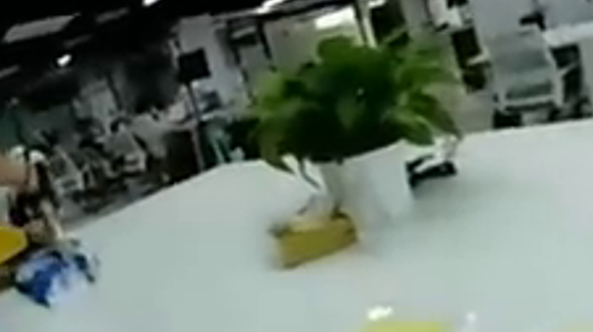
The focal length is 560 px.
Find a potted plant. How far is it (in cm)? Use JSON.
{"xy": [341, 114], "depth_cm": 83.3}
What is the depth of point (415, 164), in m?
1.196
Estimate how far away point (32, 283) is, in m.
1.028
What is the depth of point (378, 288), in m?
0.705
